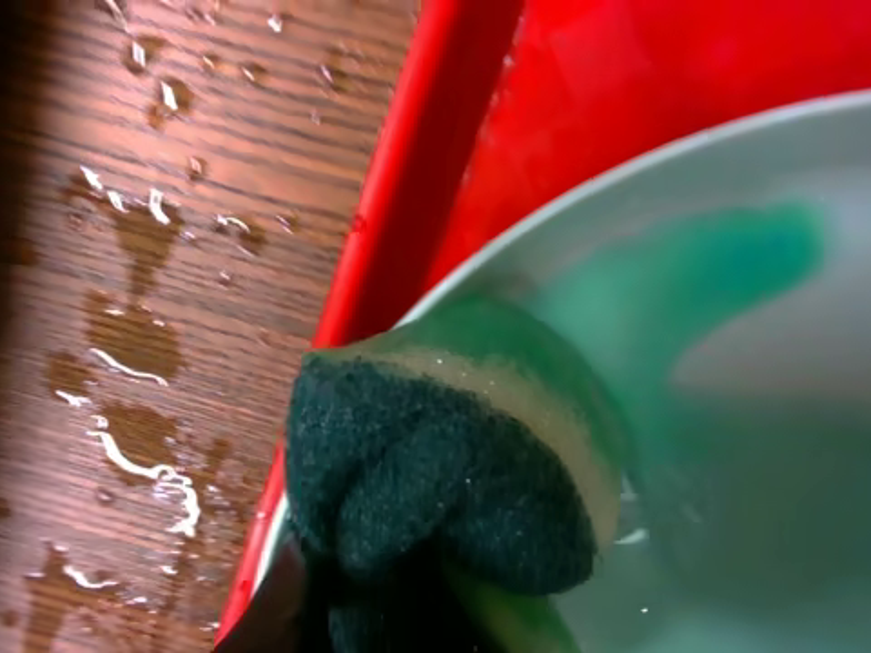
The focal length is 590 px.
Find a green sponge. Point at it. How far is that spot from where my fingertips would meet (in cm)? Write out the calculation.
Where the fingertips would meet: pixel (355, 536), depth: about 9.5 cm
Green sponge: pixel (458, 436), depth: about 7.7 cm
Ahead = object depth - fingertip depth = 7.7 - 9.5 = -1.8 cm
Right of the fingertips: about 1.4 cm
Down from the fingertips: about -2.0 cm
Straight-line distance = sqrt(ahead^2 + right^2 + down^2) = sqrt((-1.8)^2 + 1.4^2 + (-2.0)^2) = 3.0 cm
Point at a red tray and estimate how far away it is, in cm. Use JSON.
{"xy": [550, 87], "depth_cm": 9.6}
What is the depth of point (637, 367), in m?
0.10
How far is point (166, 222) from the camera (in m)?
0.11
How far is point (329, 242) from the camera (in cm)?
10.4
